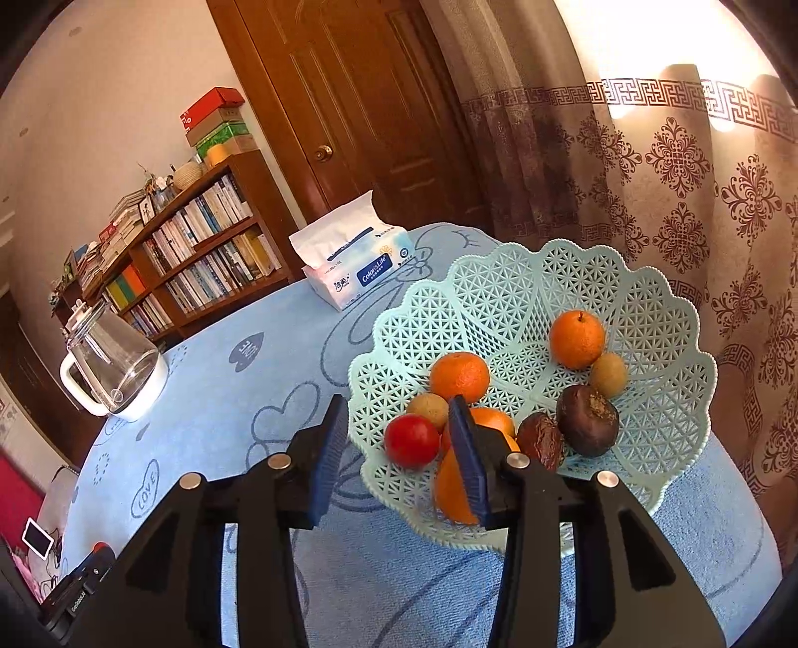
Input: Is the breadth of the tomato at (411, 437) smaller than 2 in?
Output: Yes.
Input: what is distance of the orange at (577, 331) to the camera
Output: 17.1 cm.
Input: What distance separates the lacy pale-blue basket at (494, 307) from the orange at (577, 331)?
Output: 7.9 cm.
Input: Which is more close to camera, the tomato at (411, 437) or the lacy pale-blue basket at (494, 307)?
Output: The tomato.
